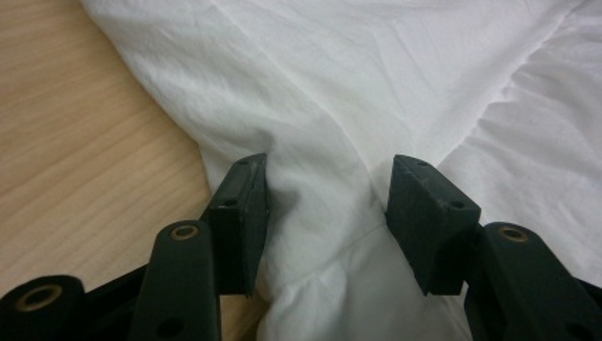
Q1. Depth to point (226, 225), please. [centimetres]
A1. Close to 7.2 centimetres.

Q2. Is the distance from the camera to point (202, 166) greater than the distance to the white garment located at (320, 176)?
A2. yes

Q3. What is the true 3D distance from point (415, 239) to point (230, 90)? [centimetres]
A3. About 8.1 centimetres.

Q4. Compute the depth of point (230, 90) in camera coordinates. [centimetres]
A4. The depth is 11.5 centimetres.

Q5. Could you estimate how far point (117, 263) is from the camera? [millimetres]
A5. 105 millimetres or so.

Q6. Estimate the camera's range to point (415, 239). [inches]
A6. Around 3.3 inches.

